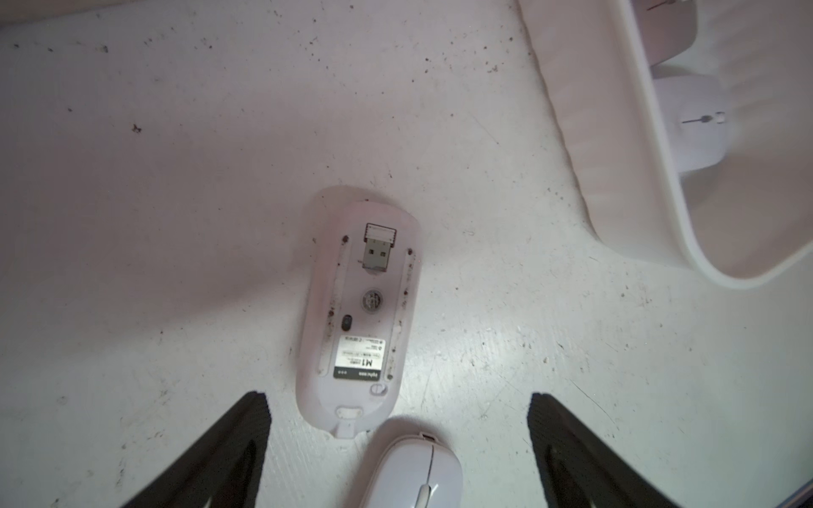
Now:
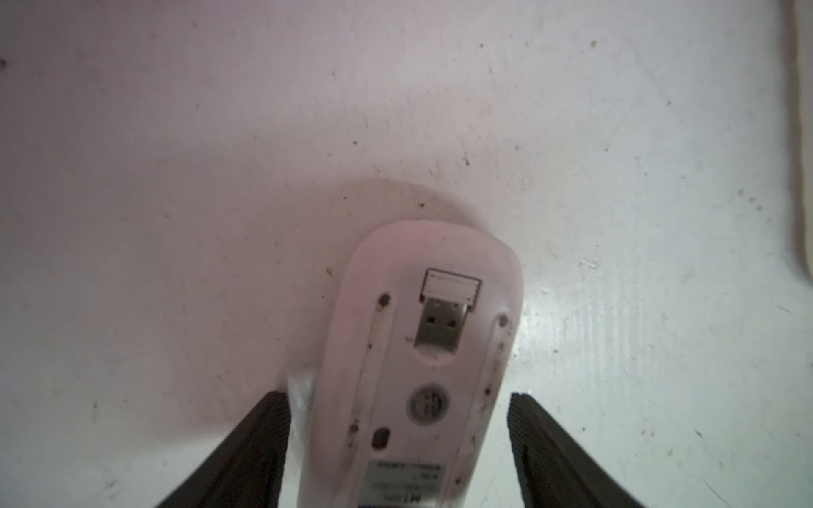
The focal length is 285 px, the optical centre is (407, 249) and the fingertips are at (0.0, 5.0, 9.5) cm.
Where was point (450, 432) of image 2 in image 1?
[386, 317]
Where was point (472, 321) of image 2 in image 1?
[393, 252]
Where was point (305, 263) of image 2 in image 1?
[299, 235]
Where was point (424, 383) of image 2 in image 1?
[369, 287]
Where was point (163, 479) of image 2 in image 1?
[200, 387]
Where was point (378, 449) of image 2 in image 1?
[345, 328]
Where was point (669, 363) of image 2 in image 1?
[530, 295]
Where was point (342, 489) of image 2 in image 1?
[325, 352]
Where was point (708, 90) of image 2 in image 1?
[518, 136]
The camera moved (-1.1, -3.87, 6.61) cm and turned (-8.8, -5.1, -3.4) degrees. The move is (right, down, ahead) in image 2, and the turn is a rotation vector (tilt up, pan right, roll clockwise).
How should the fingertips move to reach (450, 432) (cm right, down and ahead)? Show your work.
In image 1: (386, 317)
Lens distortion: small
Without the rotation = (386, 317) rotated by (8.8, 5.1, 3.4) degrees = (409, 271)
Disparity in y = 271 - 432 = -161 px
Pixels from centre = 271 - 249 = 22 px
Depth = (focal length * move down - pixels from centre * move ahead) / disparity = (285 * (-3.87) - 22 * 6.61) / (-161) = (-1102.95 - 145.42) / (-161) = -1248.37 / (-161) = 7.8 cm
Right of the camera: about 1.2 cm
Down from the camera: about 4.7 cm
From the fingertips = (right, down, depth) - fingertips = (1.2, 4.7, 7.8) - (0.0, 5.0, 9.5) = (1.2, -0.3, -1.7) cm
If I closed now, would that point be between the fingertips? maybe
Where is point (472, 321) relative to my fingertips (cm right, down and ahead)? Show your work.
In image 1: (393, 252)
Lens distortion: small
Without the rotation = (393, 252) rotated by (8.8, 5.1, 3.4) degrees = (420, 208)
Disparity in y = 208 - 321 = -113 px
Pixels from centre = 208 - 249 = -41 px
Depth = (focal length * move down - pixels from centre * move ahead) / disparity = (285 * (-3.87) - (-41) * 6.61) / (-113) = (-1102.95 - (-271.01)) / (-113) = -831.94 / (-113) = 7.4 cm
Right of the camera = (x - centre x) * depth / focal length = (472 - 407) * 7.4 / 285 = 1.7 cm
Down from the camera = (y - centre y) * depth / focal length = (321 - 249) * 7.4 / 285 = 1.9 cm
From the fingertips = (right, down, depth) - fingertips = (1.7, 1.9, 7.4) - (0.0, 5.0, 9.5) = (1.7, -3.1, -2.1) cm
If I closed now, would that point be between the fingertips? no
